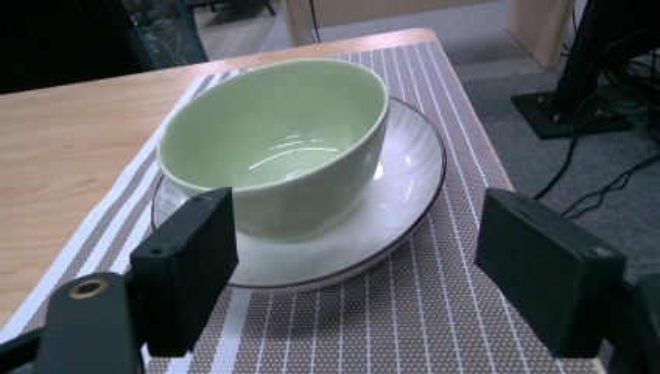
What's the camera depth reading for the bowl at x=273, y=147? Report lengths in mm. Just the number.
Answer:
232
Depth reading at point x=226, y=21? Report lengths in mm. Just the number.
Answer:
3073
how much behind point x=576, y=256 is point x=30, y=287
Report lengths in mm. Just the number.
Answer:
157
